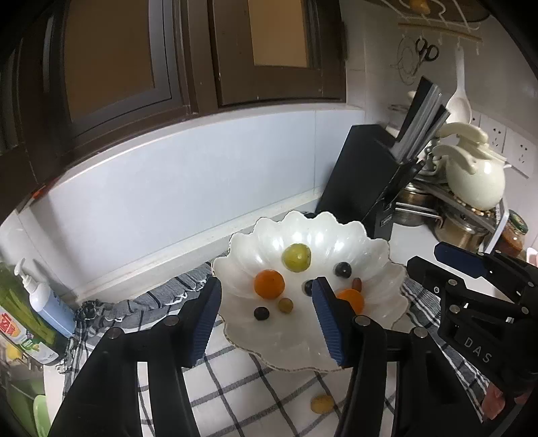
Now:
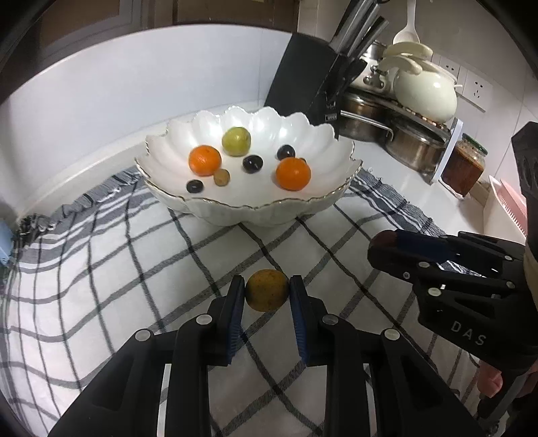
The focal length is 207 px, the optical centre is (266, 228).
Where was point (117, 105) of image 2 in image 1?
[173, 211]
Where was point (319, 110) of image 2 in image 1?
[376, 217]
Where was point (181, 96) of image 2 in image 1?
[238, 198]
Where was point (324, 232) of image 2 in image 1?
hidden
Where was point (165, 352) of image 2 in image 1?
on the gripper
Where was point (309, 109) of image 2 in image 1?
[366, 216]
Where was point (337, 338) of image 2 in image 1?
on the gripper
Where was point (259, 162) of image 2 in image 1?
hidden
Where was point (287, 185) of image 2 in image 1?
hidden
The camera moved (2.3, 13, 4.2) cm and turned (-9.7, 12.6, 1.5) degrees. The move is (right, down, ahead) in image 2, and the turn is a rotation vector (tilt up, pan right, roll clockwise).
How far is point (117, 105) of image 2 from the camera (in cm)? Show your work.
Same point in image 1: (173, 211)
Lens distortion: too large to triangulate
Depth by eye ≈ 23.1 cm
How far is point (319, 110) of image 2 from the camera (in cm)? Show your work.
Same point in image 1: (376, 217)
Lens distortion: too large to triangulate
Depth by eye ≈ 31.6 cm
